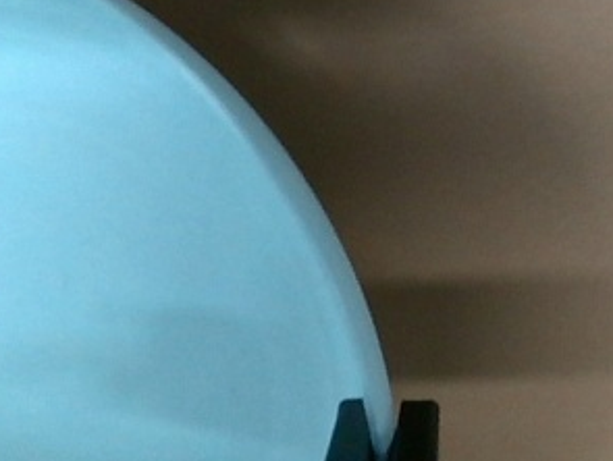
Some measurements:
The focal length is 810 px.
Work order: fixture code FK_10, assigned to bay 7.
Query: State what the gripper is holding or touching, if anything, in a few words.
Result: The edge of a light blue plate
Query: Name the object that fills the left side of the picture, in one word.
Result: Plate
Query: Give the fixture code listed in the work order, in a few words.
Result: FK_10
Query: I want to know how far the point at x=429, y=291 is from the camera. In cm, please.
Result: About 19.4 cm
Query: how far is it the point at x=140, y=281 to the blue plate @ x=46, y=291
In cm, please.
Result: About 2.5 cm
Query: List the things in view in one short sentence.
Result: A light blue plate and two dark gripper fingers are in view against a brown surface.
